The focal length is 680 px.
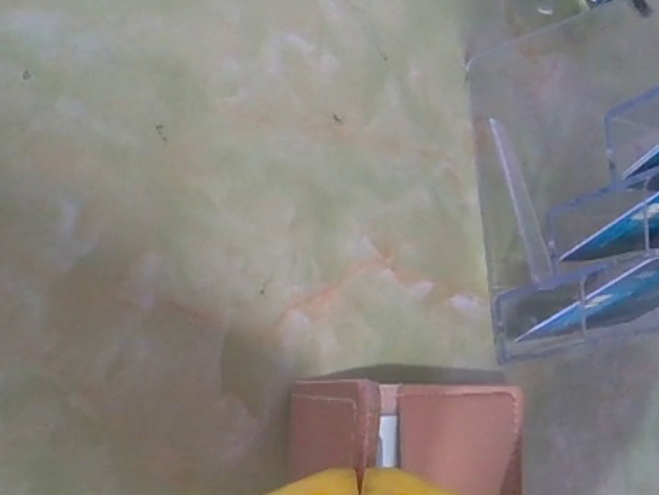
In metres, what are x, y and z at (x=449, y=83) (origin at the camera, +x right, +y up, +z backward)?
(0.039, 0.053, -0.220)

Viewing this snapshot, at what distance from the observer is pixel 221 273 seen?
0.509ft

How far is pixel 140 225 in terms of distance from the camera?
5.65 inches

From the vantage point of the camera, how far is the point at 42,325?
0.128 meters

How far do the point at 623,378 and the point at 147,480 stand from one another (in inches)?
8.28

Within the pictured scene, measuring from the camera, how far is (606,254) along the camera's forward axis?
0.655ft

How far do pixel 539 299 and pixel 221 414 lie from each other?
11.2 cm

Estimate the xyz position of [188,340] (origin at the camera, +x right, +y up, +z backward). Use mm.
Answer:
(-30, -20, -148)

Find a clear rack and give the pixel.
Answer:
[525, 235]

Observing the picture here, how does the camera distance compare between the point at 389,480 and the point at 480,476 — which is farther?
the point at 480,476

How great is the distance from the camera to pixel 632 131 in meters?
0.189

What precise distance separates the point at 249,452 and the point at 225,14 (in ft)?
0.340

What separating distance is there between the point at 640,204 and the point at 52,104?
0.150 meters

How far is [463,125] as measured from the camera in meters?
0.222

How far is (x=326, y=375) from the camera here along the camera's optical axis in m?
0.172

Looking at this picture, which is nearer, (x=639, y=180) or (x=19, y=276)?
(x=19, y=276)

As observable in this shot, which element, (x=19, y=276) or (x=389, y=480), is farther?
(x=19, y=276)

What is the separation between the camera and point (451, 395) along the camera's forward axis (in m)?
0.181
